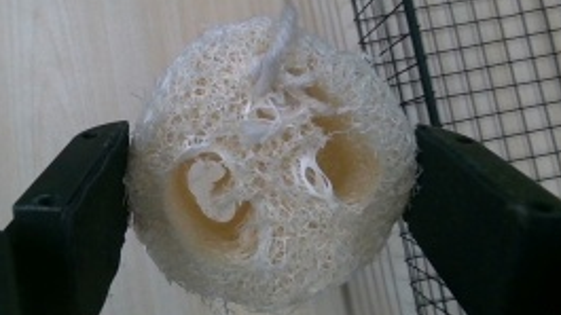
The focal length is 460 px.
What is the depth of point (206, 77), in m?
0.08
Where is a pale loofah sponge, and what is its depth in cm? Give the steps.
Location: (269, 180)
Opposite edges: (196, 292), (335, 52)
Size in the image = √((335 - 196)² + (292 - 52)²) = 277 px
Actual size ≈ 5.1 cm
Depth = focal length × actual size / size in the image = 460 × 5.1 / 277 = 8.5 cm
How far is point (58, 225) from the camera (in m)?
0.06
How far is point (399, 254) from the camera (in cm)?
24.6
